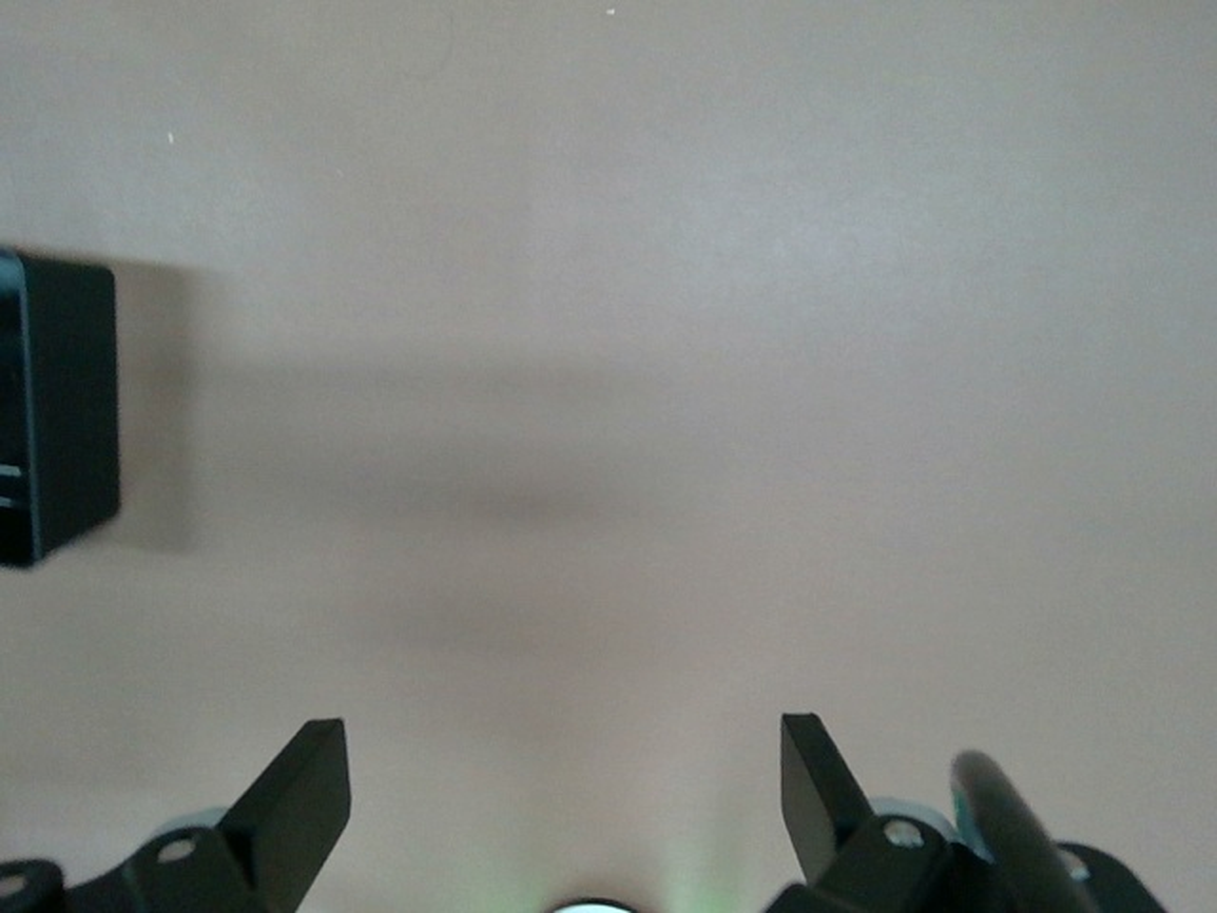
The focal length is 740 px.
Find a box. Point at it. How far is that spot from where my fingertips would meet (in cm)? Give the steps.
Where the fingertips would meet: pixel (564, 727), depth ≈ 16.4 cm
Box: pixel (57, 409), depth ≈ 54.9 cm
Ahead = object depth - fingertip depth = 54.9 - 16.4 = 38.5 cm
Right of the fingertips ≈ -40.7 cm
Down from the fingertips ≈ -9.7 cm
Straight-line distance = √(ahead² + right² + down²) = √(38.5² + (-40.7)² + (-9.7)²) = 56.9 cm
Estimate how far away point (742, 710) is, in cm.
66.2
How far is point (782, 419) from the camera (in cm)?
60.0
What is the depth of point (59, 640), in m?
0.70
